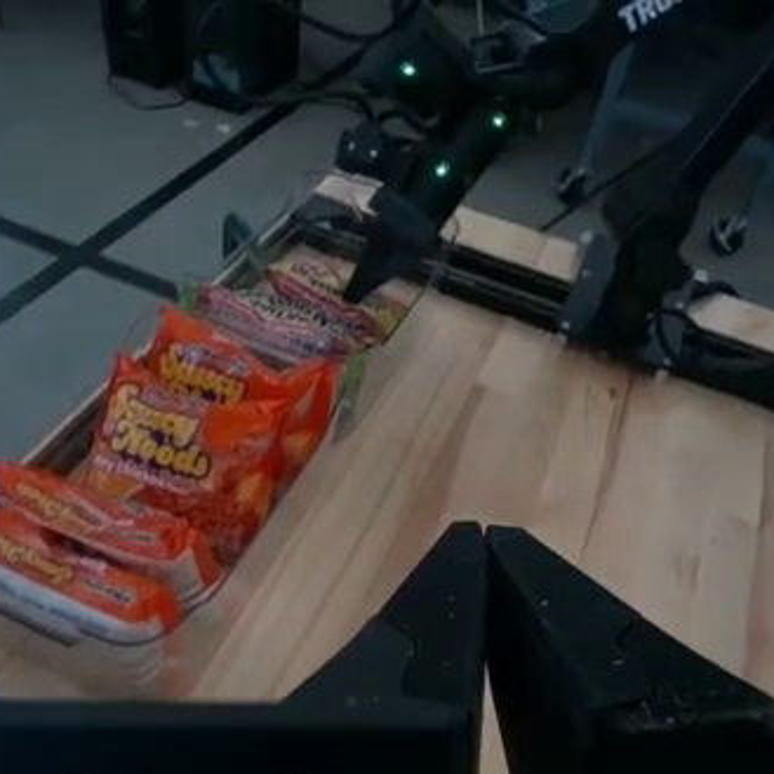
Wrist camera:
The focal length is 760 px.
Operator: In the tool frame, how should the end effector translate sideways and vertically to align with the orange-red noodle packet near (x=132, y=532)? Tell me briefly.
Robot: Shift 17.5 centimeters to the left and 14.5 centimeters down.
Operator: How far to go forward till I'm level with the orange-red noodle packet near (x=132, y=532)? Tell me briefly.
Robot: Estimated 28.5 centimeters.
